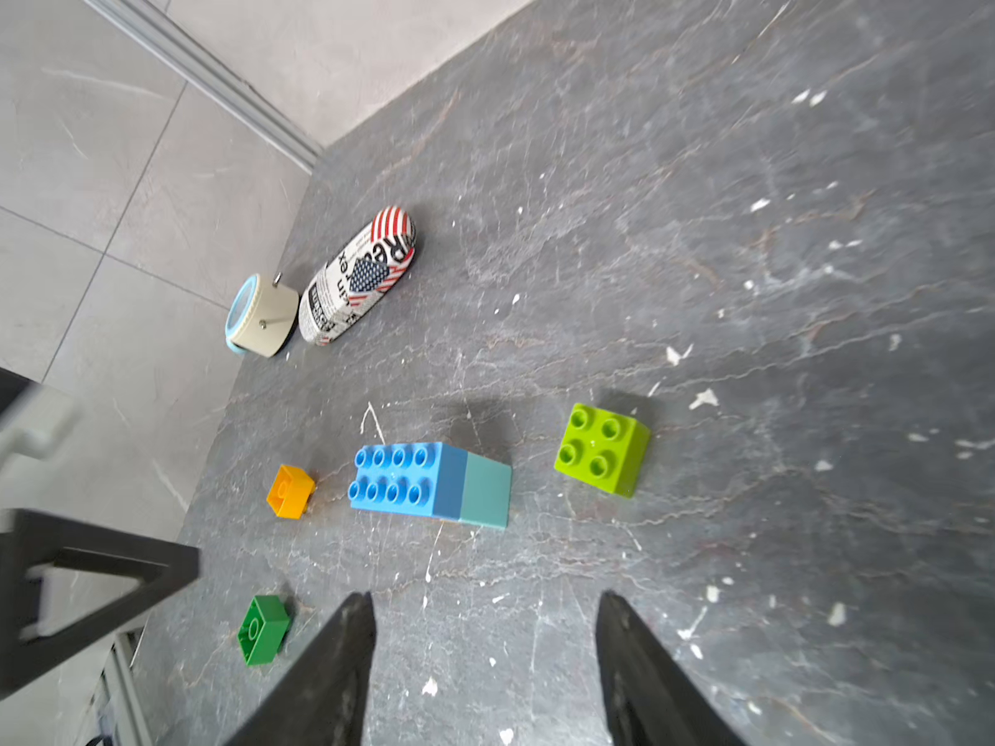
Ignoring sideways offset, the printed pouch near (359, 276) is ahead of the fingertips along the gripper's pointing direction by 29.6 cm.
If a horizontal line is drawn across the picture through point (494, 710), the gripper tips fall above it.
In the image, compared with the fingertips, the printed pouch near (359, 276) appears higher.
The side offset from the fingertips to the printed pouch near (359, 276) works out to 11.5 cm left.
